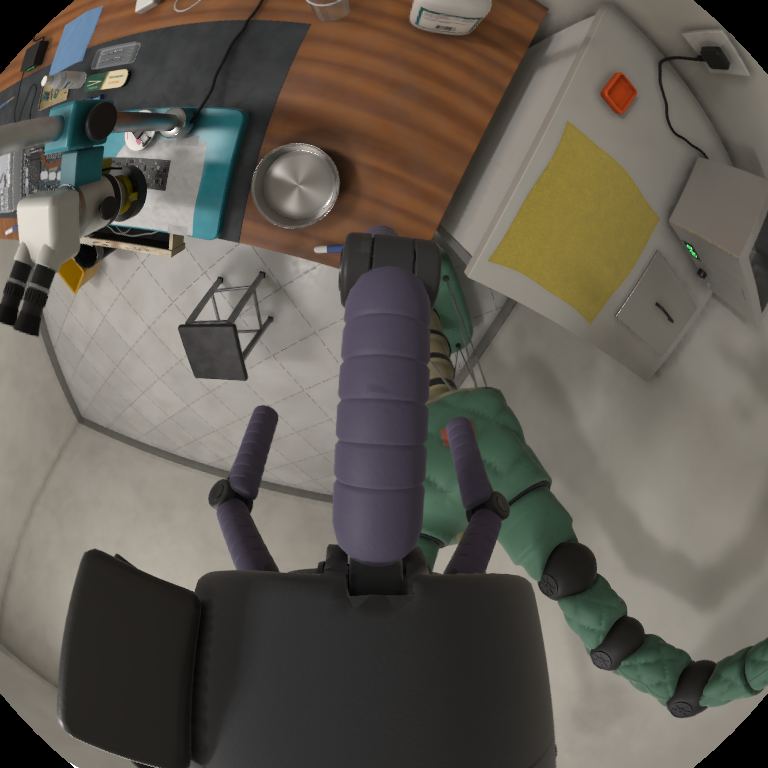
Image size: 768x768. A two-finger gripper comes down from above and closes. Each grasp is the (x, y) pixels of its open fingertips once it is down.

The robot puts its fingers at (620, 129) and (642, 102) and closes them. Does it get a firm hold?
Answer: No

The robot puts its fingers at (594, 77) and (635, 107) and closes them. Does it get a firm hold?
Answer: Yes

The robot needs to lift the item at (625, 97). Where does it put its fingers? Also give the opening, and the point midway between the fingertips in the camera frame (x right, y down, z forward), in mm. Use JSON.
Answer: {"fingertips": [[602, 76], [629, 109]], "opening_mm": 69, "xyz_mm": [344, -430, 181]}

